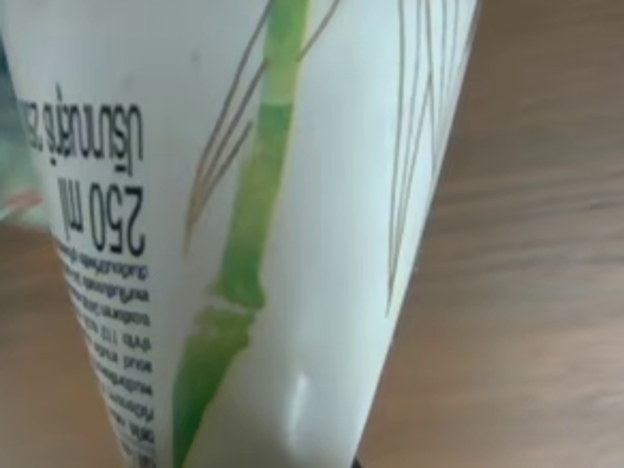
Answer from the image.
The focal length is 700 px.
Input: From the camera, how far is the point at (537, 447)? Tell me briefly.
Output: I'd say 0.225 m.
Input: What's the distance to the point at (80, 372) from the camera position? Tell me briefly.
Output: Maybe 0.197 m.
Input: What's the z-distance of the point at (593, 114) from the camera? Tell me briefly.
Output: It's roughly 0.180 m from the lens.
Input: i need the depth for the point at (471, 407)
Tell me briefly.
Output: I'd estimate 0.216 m.
